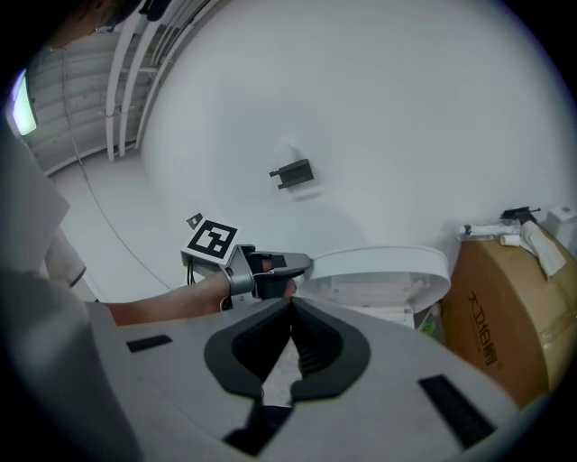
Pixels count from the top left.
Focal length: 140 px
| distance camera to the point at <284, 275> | 7.7 inches. |
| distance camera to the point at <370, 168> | 20.1 inches. |
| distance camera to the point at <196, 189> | 40.8 inches. |
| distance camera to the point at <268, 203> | 31.9 inches. |
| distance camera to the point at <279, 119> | 21.1 inches. |
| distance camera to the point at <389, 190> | 20.4 inches. |
